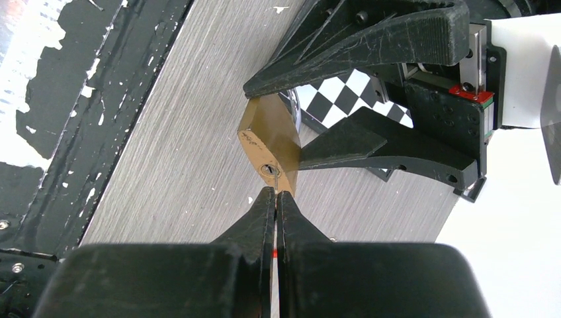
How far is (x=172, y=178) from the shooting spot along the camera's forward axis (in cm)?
39.0

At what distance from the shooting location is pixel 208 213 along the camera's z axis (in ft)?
1.397

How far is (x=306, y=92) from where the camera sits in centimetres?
42.0

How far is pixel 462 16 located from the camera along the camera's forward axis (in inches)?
4.33

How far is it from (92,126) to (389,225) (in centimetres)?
56.2

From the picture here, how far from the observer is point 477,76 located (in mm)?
136

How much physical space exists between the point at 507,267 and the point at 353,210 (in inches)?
14.08

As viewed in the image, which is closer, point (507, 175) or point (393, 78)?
point (393, 78)

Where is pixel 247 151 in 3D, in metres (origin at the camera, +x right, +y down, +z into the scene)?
(-0.021, -0.005, 0.174)

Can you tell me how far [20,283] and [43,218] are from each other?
0.083m

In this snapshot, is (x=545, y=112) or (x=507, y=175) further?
(x=507, y=175)

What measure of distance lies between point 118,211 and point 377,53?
369mm

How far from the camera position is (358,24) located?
15.9cm

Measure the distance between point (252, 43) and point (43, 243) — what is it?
36.2cm

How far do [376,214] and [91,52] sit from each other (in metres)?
0.539

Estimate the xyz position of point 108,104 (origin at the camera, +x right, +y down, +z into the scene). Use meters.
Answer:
(-0.204, -0.065, 0.335)

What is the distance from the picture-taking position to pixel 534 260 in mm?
560

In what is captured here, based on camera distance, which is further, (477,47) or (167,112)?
(167,112)

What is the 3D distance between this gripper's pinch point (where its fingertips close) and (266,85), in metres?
0.067

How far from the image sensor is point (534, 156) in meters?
0.624

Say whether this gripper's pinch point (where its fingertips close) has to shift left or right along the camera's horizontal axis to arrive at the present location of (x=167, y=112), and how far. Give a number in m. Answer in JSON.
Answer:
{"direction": "left", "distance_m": 0.144}

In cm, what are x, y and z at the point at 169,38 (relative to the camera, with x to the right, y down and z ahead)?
(-13.7, -14.6, 34.4)

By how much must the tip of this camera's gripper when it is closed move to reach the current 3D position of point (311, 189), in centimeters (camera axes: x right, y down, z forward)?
(5.5, 3.4, 34.7)

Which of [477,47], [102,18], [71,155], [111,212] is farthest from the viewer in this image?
[111,212]

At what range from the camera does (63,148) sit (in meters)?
0.327

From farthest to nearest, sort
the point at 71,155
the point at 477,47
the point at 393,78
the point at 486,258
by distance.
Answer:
1. the point at 486,258
2. the point at 71,155
3. the point at 393,78
4. the point at 477,47

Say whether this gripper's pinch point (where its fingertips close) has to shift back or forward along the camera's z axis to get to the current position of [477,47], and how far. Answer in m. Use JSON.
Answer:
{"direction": "back", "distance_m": 0.022}
